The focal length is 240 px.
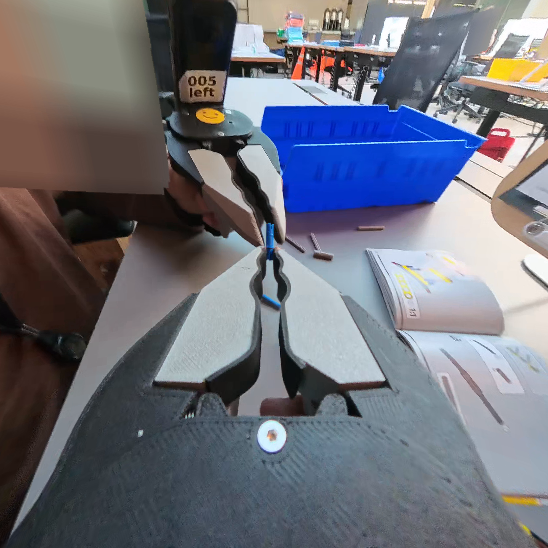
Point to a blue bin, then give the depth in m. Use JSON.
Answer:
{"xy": [371, 160], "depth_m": 0.325}

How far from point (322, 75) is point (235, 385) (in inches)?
246.35

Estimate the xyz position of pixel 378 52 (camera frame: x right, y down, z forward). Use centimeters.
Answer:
(108.1, -230.4, 248.5)

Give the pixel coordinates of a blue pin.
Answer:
(269, 249)

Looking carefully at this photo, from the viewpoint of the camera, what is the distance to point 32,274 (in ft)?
0.774

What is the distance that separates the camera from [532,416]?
17.3 centimetres

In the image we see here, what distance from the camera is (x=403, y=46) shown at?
4.460 feet

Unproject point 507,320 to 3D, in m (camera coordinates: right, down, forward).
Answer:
(0.238, 0.048, 0.247)

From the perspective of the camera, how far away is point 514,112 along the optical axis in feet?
5.055

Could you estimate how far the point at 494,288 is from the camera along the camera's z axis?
279 mm

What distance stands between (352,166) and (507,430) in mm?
306

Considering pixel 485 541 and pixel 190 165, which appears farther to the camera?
pixel 190 165

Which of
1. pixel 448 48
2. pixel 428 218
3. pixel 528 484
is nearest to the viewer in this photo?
pixel 528 484

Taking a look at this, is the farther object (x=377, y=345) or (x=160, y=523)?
(x=377, y=345)

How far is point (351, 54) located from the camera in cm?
319.4

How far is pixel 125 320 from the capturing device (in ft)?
0.751

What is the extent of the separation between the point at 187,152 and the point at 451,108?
5212 millimetres

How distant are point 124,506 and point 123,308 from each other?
9.25 inches

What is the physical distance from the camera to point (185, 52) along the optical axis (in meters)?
0.176
